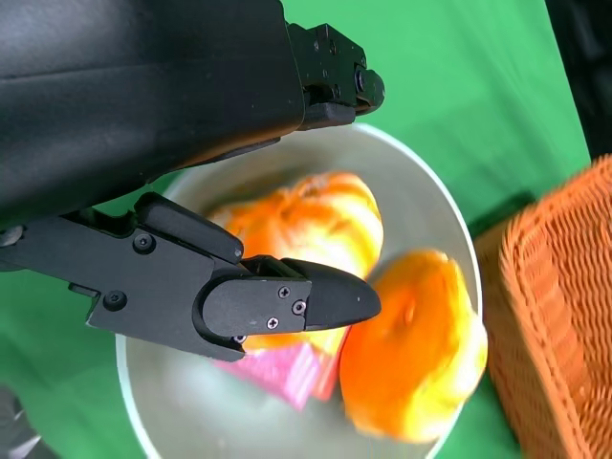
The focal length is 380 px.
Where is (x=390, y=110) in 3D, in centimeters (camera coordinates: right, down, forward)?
(6.9, -10.6, 33.4)

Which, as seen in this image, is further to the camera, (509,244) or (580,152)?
(580,152)

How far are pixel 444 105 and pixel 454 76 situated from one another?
0.109 feet

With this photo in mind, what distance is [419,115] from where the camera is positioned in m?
0.347

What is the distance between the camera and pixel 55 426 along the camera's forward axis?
209mm

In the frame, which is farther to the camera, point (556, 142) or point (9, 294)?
point (556, 142)

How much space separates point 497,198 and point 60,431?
0.406m

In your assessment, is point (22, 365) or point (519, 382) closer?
point (22, 365)

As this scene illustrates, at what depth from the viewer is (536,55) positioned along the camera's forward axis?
1.343ft

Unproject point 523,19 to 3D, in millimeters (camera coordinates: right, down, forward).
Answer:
(228, -228, 401)

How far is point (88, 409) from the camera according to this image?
216 millimetres

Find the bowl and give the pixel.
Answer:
[449, 211]

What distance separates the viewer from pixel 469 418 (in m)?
0.350

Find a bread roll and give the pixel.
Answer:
[306, 215]

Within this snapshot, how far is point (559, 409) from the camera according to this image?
0.277 metres

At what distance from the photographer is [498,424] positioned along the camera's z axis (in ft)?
1.175

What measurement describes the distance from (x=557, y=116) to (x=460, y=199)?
176 millimetres

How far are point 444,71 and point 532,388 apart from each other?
0.293 metres

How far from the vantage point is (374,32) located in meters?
0.327
